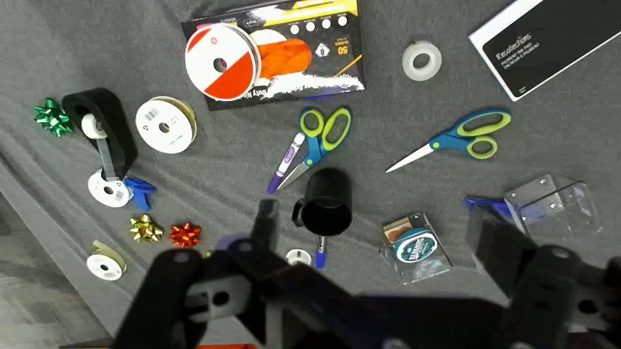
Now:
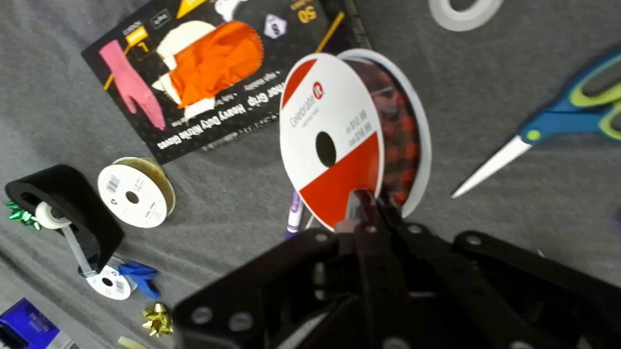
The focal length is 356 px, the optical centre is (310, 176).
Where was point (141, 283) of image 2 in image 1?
[139, 196]
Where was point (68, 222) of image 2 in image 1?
[105, 135]
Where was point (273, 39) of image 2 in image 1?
[319, 57]
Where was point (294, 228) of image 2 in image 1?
[282, 173]
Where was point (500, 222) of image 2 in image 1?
[407, 192]
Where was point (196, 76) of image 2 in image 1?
[263, 63]
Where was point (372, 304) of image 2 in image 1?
on the gripper
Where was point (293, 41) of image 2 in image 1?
[330, 61]
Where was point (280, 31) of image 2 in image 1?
[324, 54]
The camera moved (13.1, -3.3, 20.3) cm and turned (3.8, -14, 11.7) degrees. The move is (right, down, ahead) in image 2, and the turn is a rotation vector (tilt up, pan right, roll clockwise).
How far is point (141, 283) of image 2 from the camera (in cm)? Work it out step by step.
Same point in image 1: (139, 196)
Lens distortion: small
Corrected for the turn = (139, 196) rotated by (-3.8, 14, -11.7) degrees = (244, 241)
Shift in x = 244 - 141 = 103 px
Pixels from centre = 244 - 310 = -66 px
Depth = (focal length * move right - pixels from centre * move ahead) / shift = (356 * 13.1 - (-66) * 20.3) / 103 = (4663.6 - (-1339.8)) / 103 = 6003.4 / 103 = 58.3 cm
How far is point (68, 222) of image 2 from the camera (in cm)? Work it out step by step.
Same point in image 1: (105, 135)
Lens distortion: small
Corrected for the turn = (105, 135) rotated by (-3.8, 14, -11.7) degrees = (207, 191)
Shift in x = 207 - 68 = 139 px
Pixels from centre = 207 - 310 = -103 px
Depth = (focal length * move right - pixels from centre * move ahead) / shift = (356 * 13.1 - (-103) * 20.3) / 139 = (4663.6 - (-2090.9)) / 139 = 6754.5 / 139 = 48.6 cm
